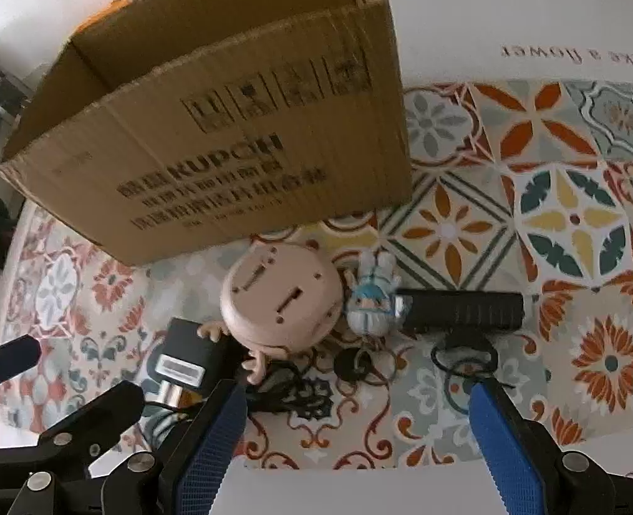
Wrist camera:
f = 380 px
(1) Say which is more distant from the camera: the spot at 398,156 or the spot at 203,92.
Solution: Of the spot at 398,156 and the spot at 203,92, the camera is farther from the spot at 398,156.
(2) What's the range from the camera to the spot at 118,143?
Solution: In camera coordinates, the spot at 118,143 has a depth of 172 mm.
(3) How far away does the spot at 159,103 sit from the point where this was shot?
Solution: The camera sees the spot at 159,103 at a depth of 157 mm.
